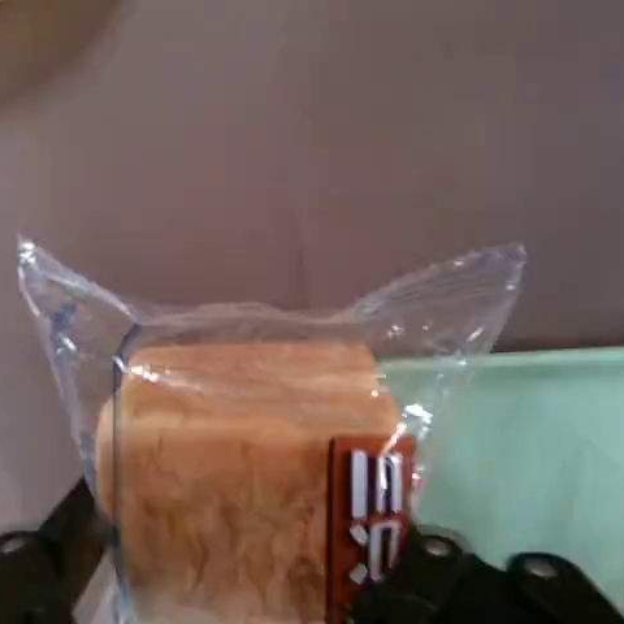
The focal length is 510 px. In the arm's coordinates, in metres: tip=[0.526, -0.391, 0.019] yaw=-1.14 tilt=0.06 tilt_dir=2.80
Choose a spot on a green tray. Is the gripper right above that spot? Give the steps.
Green tray: pixel (557, 449)
Where the gripper would land: (242, 482)
Gap right in the image ≈ 0.104 m
Gap up in the image ≈ 0.005 m
Image right, in the arm's axes = (cos(yaw), sin(yaw)) = (cos(-1.14), sin(-1.14)) = (0.418, -0.909)
Image up, in the arm's axes = (-sin(yaw), cos(yaw)) = (0.909, 0.418)
Move = gap right × image right + gap up × image up = 0.104 × (0.418, -0.909) + 0.005 × (0.909, 0.418) = (0.048, -0.092) m
Target = tip + move = (0.526, -0.391) + (0.048, -0.092) = (0.574, -0.483) m
Length of the move = √(0.048² + (-0.092)²) = 0.104 m
Lined up (within 0.02 m)? 0.104 ≥ 0.02, so no
